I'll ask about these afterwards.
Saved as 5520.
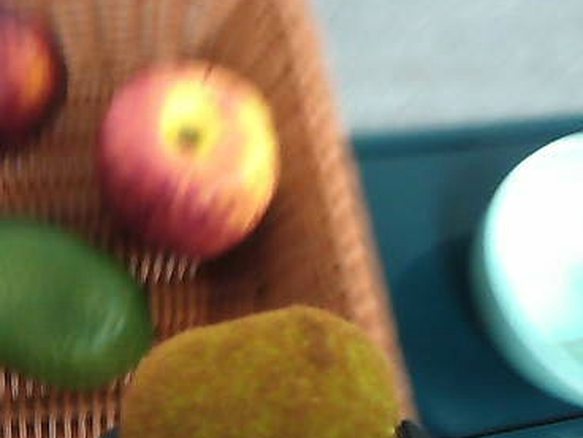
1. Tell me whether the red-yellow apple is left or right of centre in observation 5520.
left
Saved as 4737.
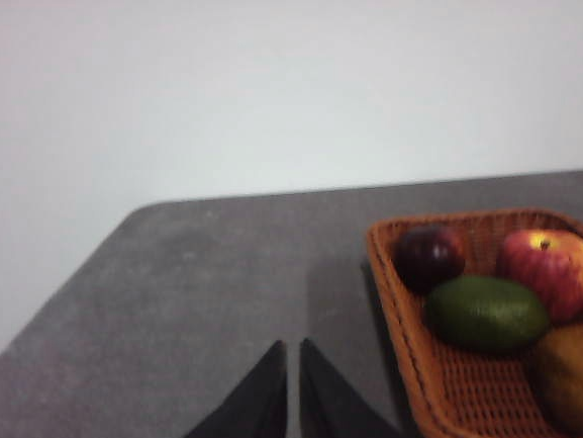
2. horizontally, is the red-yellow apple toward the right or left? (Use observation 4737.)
right
